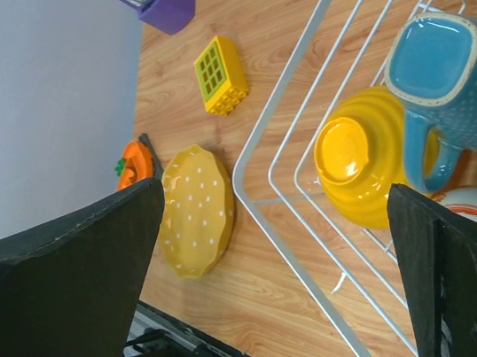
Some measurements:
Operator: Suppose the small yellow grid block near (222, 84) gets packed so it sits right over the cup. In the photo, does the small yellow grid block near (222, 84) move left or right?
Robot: right
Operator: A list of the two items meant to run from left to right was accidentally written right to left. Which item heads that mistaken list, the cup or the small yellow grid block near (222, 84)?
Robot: the cup
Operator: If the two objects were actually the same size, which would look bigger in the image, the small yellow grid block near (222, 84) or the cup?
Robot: the cup
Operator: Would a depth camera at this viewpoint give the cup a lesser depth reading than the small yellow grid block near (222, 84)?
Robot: yes
